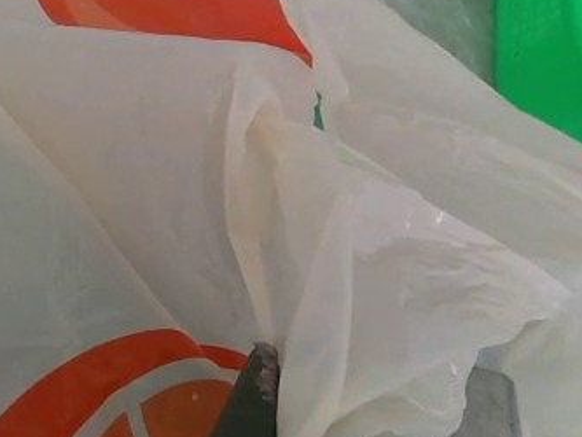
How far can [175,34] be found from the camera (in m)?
0.23

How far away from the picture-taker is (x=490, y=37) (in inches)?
15.37

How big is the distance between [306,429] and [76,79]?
7.05 inches

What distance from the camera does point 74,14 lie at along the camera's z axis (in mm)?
226

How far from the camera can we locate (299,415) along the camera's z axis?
2.93 inches

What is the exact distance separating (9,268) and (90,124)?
0.166 feet

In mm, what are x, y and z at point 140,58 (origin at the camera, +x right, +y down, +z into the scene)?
(-50, -53, 221)

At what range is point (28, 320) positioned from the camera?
207 mm

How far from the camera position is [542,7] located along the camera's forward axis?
0.33m

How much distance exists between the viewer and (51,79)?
0.22 metres

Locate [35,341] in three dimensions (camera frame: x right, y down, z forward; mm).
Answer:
(-75, 36, 204)

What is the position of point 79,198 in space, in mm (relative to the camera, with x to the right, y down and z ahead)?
(-67, -7, 217)

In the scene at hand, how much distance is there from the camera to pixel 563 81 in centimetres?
31.5

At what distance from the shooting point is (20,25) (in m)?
0.23
